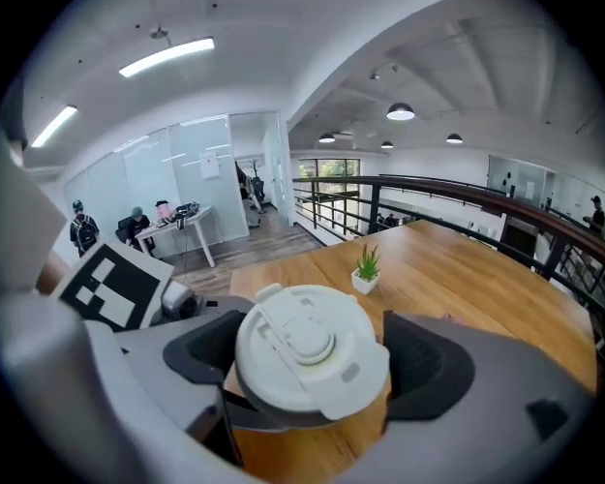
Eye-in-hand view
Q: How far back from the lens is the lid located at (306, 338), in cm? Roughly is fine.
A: 8cm
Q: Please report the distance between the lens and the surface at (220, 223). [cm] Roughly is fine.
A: 256cm
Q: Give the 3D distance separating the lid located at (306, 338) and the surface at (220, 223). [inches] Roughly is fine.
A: 117in
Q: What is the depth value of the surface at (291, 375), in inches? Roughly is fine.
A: 3in
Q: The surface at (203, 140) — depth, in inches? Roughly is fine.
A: 77in
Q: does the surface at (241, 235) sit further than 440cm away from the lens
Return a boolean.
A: false
